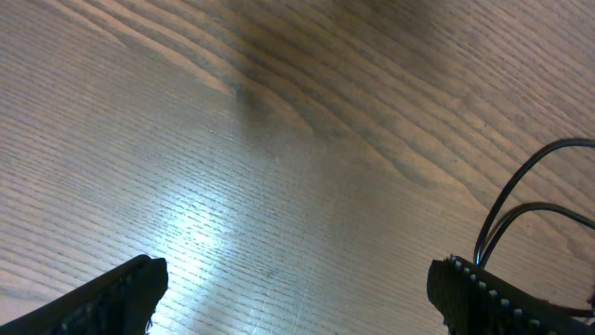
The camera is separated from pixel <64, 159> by 0.200 metres.
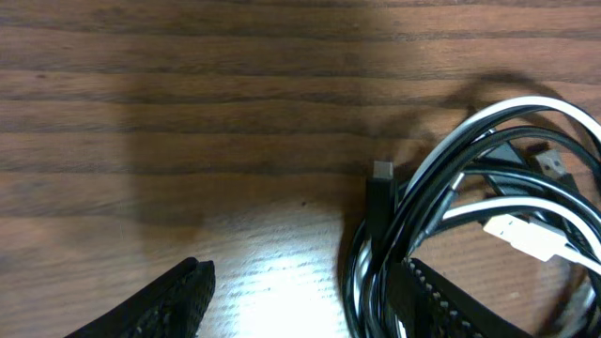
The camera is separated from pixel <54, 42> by 0.095 metres.
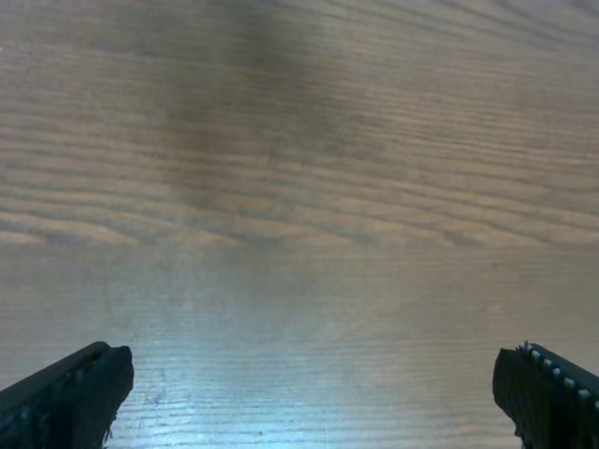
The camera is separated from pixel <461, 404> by 0.326 metres.
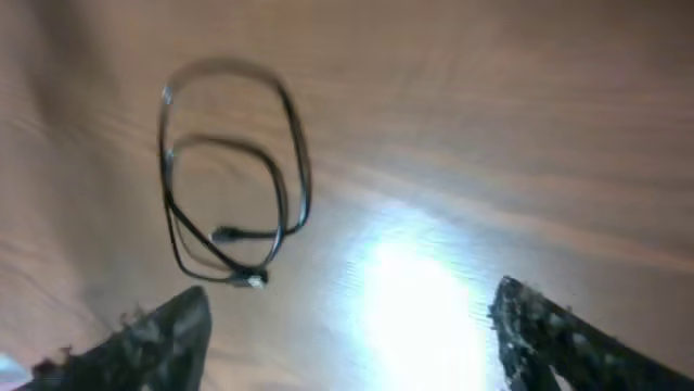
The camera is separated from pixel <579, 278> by 0.199 metres.
